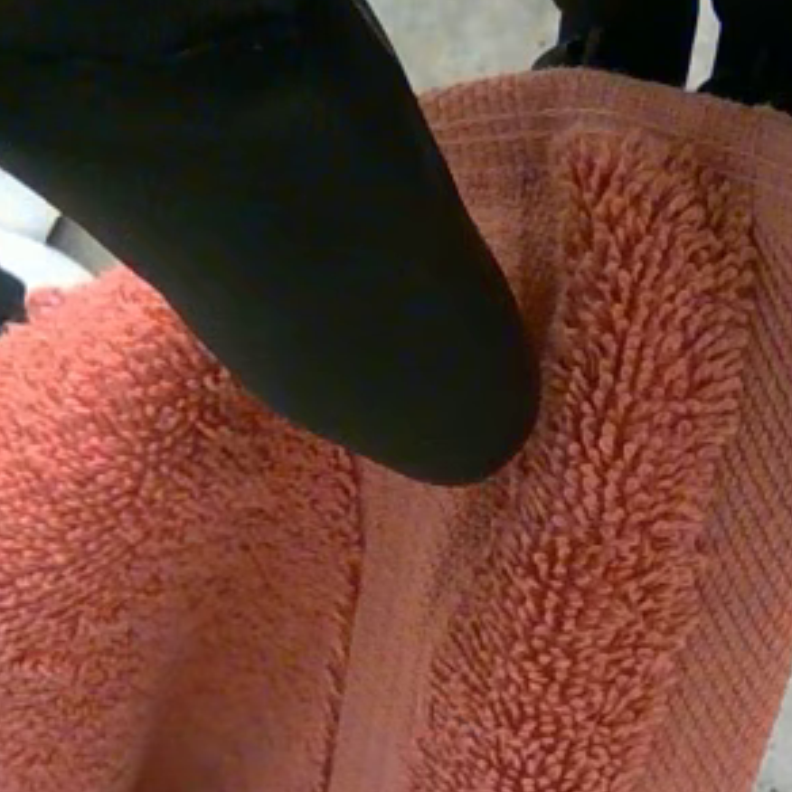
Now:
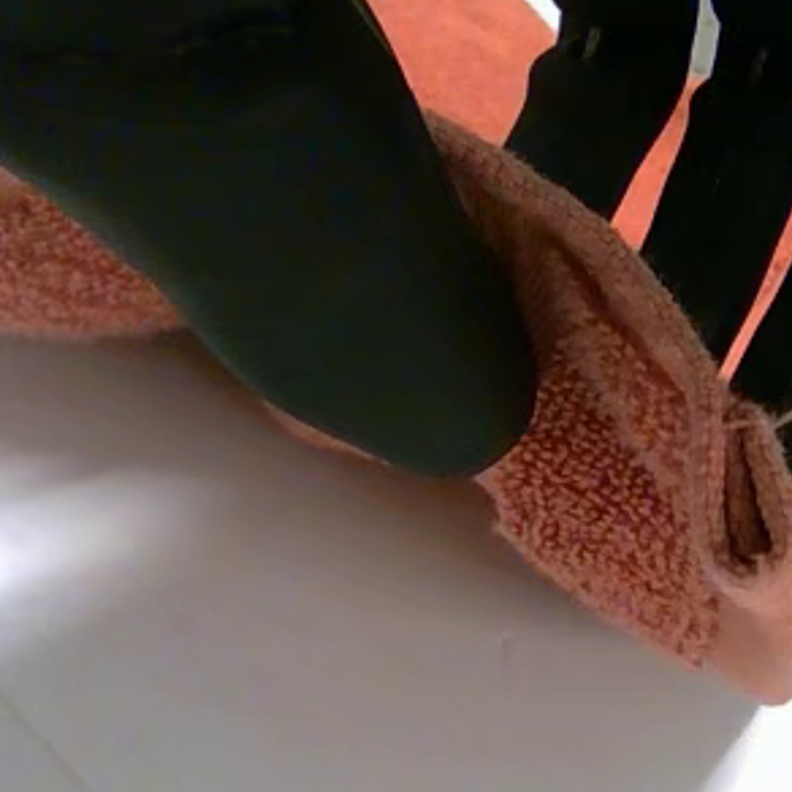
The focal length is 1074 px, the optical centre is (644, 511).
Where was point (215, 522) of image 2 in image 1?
out of view
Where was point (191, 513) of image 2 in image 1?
out of view
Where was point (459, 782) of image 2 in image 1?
out of view
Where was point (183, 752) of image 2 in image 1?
out of view
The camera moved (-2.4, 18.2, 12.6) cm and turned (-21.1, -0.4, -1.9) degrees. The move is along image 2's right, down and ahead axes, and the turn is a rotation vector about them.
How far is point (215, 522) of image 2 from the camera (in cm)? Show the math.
Match in image 1: out of view, so can't triangulate
Depth by eye: about 16.6 cm
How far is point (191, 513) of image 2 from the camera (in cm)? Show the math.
Match in image 1: out of view, so can't triangulate
Depth by eye: about 16.4 cm
